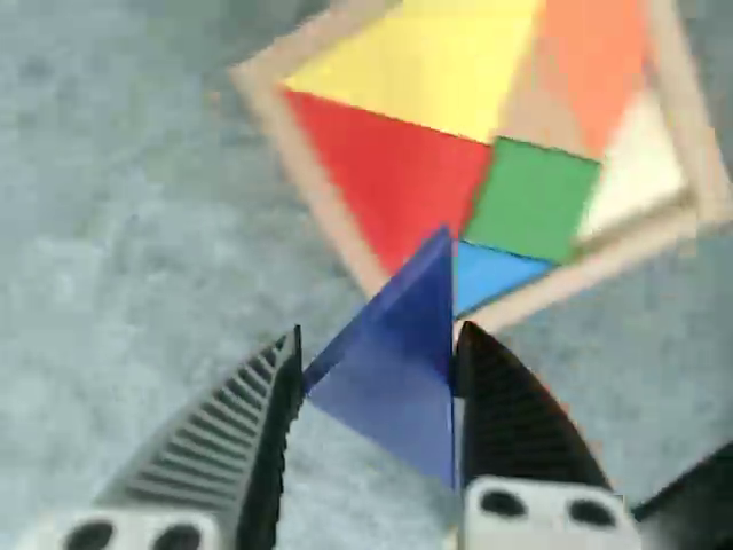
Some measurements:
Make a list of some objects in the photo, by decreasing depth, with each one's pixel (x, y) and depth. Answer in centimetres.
1. green square puzzle piece: [531, 199]; 17.2 cm
2. red triangle puzzle piece: [400, 181]; 17.1 cm
3. wooden puzzle tray: [561, 146]; 16.7 cm
4. yellow puzzle piece: [450, 67]; 15.9 cm
5. orange puzzle piece: [598, 47]; 15.6 cm

